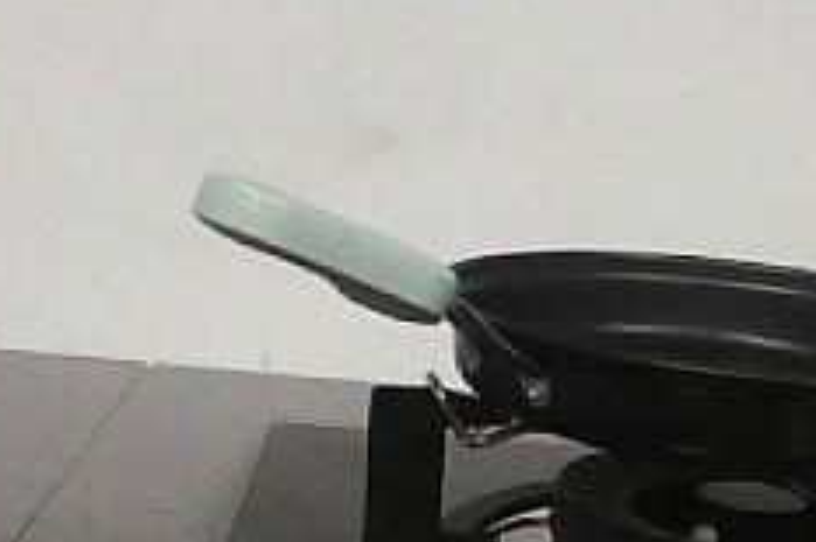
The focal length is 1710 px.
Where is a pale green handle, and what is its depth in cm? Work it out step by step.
Location: (390, 277)
Edges: (197, 190), (446, 303)
Size in pixels = √((446 − 197)² + (303 − 190)²) = 273 px
Real size ≈ 5.9 cm
Distance from the camera = focal length × real size / size in pixels = 1710 × 5.9 / 273 = 37.0 cm
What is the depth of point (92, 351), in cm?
73.4
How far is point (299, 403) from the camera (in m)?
0.70
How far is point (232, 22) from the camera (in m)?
0.69
